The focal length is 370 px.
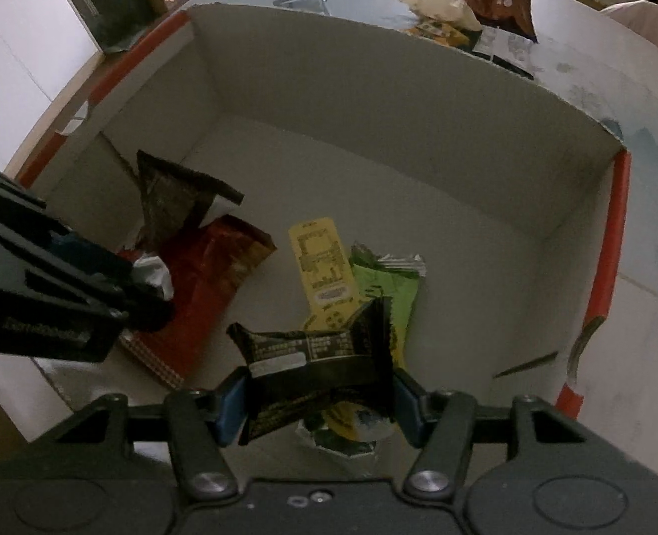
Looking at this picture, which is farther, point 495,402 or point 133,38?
point 133,38

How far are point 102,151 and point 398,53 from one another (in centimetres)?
18.5

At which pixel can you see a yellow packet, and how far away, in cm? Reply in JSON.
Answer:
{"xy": [325, 267], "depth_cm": 19.4}

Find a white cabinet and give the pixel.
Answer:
(5, 49)

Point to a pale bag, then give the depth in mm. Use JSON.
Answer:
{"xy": [435, 4], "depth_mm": 285}

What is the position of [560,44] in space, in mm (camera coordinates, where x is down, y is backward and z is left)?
(-265, -312, -270)

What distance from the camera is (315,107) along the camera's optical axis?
235 millimetres

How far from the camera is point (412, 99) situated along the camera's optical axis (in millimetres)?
188

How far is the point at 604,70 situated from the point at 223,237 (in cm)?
44.6

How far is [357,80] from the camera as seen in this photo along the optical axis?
0.196 m

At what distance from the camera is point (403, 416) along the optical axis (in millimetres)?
108

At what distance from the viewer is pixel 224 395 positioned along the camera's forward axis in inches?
3.83

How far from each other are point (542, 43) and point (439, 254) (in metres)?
0.313

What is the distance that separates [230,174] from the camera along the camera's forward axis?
262mm

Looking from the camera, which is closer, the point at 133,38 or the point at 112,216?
the point at 112,216

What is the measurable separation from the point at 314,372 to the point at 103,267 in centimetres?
11.1

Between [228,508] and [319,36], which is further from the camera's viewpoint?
[319,36]

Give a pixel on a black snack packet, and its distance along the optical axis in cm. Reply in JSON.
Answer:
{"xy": [320, 353], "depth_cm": 13.2}

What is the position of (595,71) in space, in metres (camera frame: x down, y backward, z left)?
(-0.228, -0.295, -0.302)

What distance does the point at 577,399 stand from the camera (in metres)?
0.096

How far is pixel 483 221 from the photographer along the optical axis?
0.758 feet
